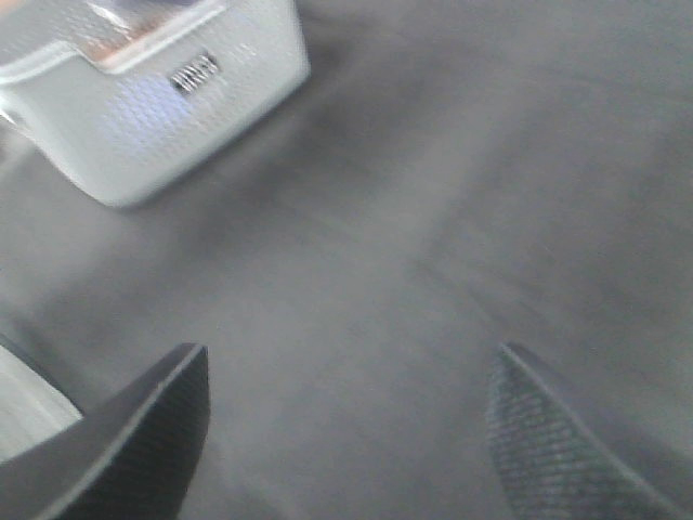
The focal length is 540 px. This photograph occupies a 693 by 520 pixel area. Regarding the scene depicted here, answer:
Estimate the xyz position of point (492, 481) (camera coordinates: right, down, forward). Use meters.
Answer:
(0.100, 0.165, 0.375)

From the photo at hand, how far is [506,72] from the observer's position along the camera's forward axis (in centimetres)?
64.2

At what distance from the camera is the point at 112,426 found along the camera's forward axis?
0.268ft

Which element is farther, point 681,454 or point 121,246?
point 121,246

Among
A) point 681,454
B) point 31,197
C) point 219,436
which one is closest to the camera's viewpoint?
point 681,454

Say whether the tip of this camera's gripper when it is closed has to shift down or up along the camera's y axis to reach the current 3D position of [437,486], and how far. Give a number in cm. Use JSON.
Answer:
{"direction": "down", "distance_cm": 14.0}

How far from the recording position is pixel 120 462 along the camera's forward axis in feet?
0.249

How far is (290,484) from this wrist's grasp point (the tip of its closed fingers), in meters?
0.320

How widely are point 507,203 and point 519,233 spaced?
3.8 cm

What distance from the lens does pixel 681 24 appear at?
63.2 centimetres

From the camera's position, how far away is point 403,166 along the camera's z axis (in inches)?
22.85

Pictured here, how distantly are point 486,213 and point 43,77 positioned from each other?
1.415 feet

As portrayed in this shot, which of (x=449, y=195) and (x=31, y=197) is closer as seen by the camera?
(x=449, y=195)

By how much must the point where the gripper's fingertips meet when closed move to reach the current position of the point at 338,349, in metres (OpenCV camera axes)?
(-0.007, 0.061, 0.341)

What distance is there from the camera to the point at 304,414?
432mm

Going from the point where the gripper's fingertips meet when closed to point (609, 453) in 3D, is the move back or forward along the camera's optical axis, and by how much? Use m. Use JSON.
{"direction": "back", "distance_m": 0.045}

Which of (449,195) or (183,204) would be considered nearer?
(449,195)

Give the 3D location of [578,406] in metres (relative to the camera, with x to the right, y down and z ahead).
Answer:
(0.038, 0.027, 0.090)

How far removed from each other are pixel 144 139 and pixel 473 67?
0.394m

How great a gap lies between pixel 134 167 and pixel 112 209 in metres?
0.060

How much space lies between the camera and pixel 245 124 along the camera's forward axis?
68.2cm

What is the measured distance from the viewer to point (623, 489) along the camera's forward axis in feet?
0.223

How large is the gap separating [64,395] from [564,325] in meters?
0.434

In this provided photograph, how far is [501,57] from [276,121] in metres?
0.285

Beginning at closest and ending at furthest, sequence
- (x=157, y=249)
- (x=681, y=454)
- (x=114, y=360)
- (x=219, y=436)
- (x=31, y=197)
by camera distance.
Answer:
(x=681, y=454), (x=219, y=436), (x=114, y=360), (x=157, y=249), (x=31, y=197)

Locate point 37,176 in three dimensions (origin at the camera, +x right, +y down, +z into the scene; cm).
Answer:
(-39.6, -8.3, 70.1)

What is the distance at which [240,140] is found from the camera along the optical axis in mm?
664
